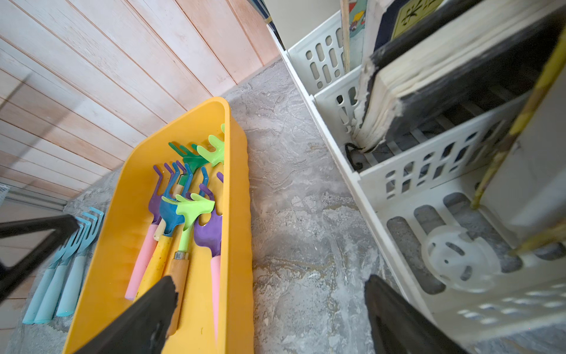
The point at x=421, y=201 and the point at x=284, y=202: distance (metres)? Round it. Roughly 0.14 metres
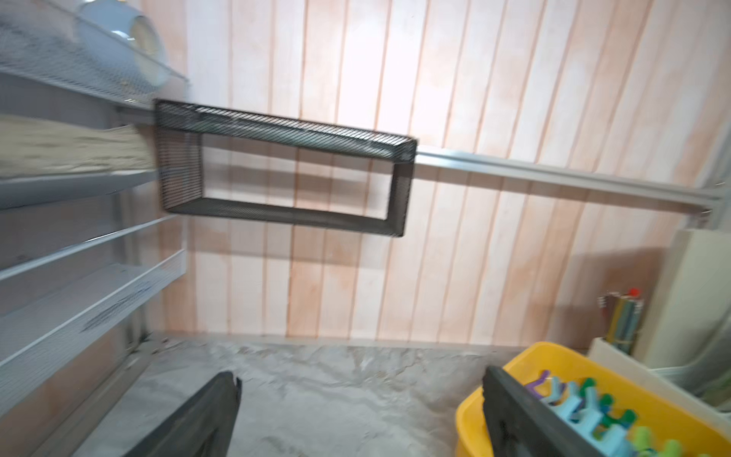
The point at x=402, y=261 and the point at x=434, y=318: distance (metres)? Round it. Roughly 0.15 metres
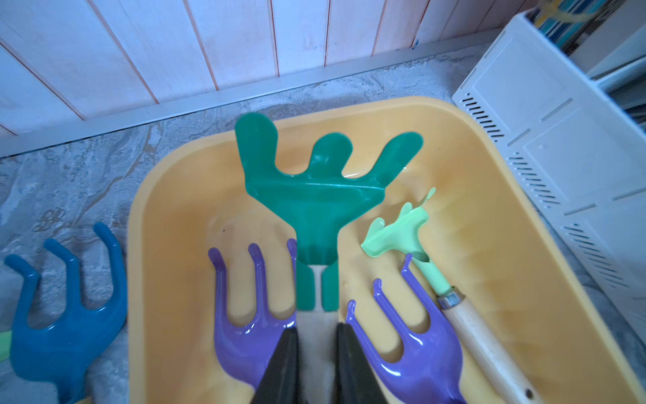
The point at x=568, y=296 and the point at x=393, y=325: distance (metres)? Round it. Roughly 0.11 metres
